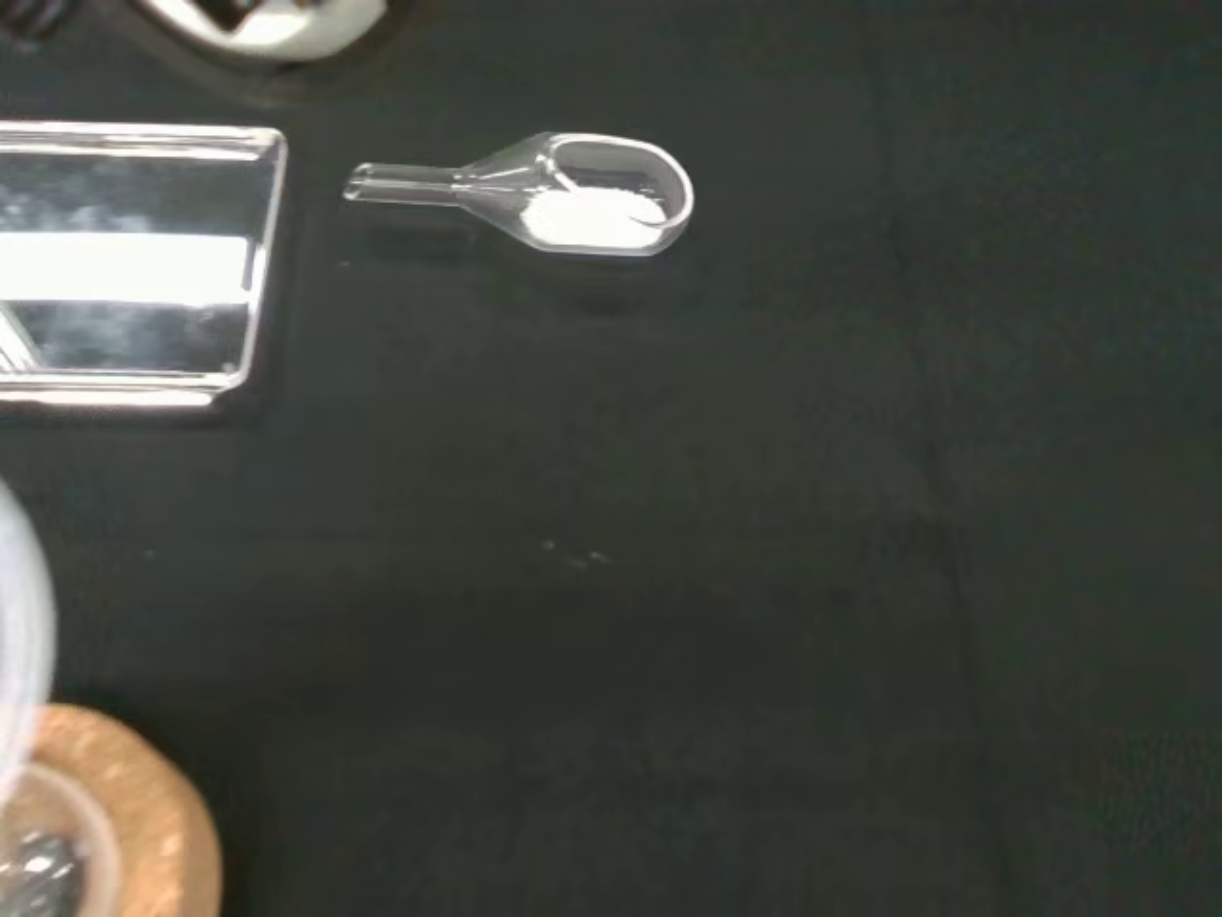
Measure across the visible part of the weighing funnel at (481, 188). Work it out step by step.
Actual size ≈ 11.0 cm
Opposite edges: (348, 182), (693, 200)
Size in pixels = √((693 - 348)² + (200 - 182)²) = 345 px
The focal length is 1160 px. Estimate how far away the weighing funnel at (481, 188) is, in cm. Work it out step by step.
Distance from the camera = focal length · actual size / size in pixels = 1160 · 11.0 / 345 = 37.0 cm
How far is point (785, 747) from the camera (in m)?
0.296
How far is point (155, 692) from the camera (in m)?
0.296
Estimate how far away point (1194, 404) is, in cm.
34.9
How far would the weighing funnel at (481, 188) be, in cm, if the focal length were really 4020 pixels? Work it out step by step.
Distance from the camera = focal length · actual size / size in pixels = 4020 · 11.0 / 345 = 128.2 cm
